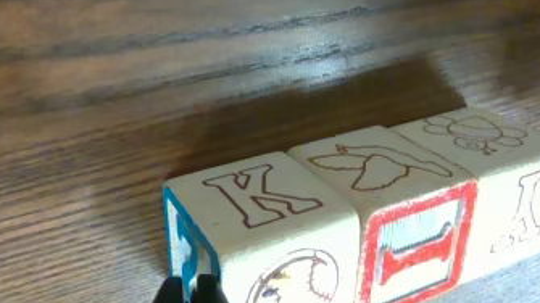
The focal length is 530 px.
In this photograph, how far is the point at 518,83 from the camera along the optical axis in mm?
162

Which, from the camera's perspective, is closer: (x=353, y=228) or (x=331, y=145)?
(x=353, y=228)

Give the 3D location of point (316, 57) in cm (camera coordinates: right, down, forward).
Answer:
(1.0, -2.2, 12.2)

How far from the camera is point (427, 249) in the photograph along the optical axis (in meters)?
0.119

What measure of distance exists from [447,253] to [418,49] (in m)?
0.050

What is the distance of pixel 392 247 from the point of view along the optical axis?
0.113 metres

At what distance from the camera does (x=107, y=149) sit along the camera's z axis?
0.104 m

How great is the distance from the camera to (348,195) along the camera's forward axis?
0.364 ft

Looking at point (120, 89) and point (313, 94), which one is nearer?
point (120, 89)

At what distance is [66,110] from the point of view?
97 millimetres

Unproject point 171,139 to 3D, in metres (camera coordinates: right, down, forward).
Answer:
(-0.021, -0.003, 0.111)

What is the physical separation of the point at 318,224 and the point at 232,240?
0.017 meters

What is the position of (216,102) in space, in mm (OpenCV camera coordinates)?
(-12, -11, 113)

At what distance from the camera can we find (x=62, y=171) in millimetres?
101

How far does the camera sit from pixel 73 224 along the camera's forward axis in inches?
4.22

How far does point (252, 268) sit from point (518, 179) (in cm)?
6.7

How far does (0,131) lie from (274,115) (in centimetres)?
6.0

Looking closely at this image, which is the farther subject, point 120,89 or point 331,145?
point 331,145

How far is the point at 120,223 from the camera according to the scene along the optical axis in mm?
113

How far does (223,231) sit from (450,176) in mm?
52

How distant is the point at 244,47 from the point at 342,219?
0.041 meters
